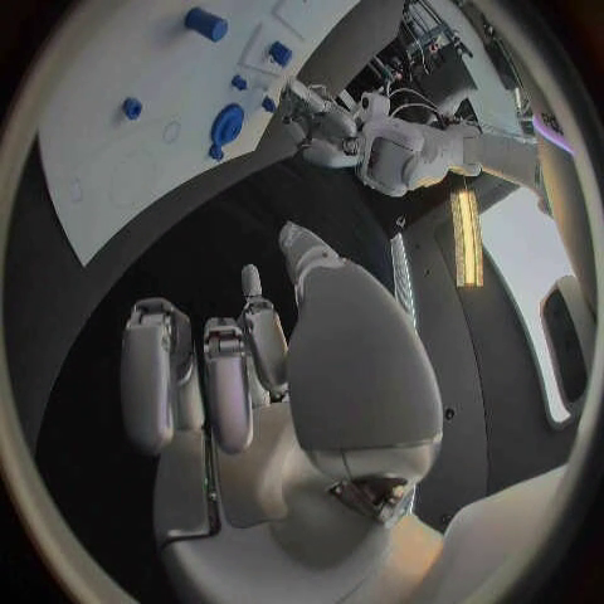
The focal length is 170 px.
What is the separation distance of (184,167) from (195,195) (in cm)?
11.6

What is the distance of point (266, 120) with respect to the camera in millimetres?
284

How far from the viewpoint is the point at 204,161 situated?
0.230 metres

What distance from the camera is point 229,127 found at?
196 millimetres

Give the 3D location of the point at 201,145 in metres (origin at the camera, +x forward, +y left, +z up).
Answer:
(0.195, 0.145, 0.192)

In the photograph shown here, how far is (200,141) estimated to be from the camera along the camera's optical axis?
0.186 meters

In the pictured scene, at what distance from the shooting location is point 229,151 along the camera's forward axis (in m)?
0.275

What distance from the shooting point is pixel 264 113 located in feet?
0.857

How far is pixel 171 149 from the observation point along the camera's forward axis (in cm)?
14.8

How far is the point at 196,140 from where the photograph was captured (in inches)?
6.97

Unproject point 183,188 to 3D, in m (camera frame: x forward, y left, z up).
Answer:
(0.249, 0.213, 0.170)

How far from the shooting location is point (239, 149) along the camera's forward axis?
30.0 cm

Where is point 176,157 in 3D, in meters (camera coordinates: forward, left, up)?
(0.167, 0.165, 0.159)
